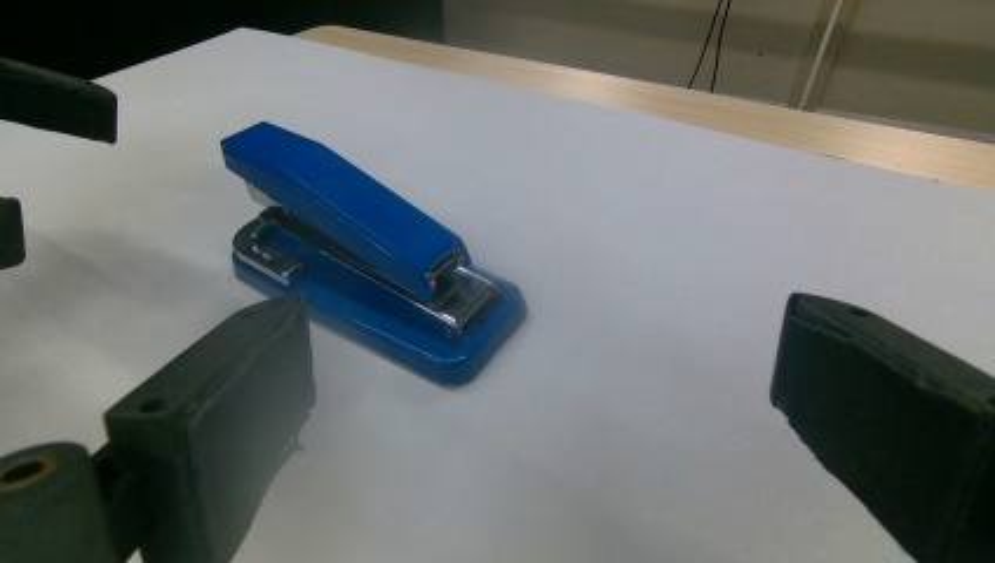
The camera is 15 centimeters above the tabletop.
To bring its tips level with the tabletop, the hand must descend 6 centimeters.
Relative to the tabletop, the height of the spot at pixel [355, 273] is 2 centimeters.
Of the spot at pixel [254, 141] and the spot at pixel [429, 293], the spot at pixel [429, 293] is lower.
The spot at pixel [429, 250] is 4 centimeters above the tabletop.
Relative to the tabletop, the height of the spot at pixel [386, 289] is 2 centimeters.
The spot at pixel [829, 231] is 0 centimeters above the tabletop.
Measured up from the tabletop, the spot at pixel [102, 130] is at 6 centimeters.
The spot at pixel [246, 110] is 0 centimeters above the tabletop.
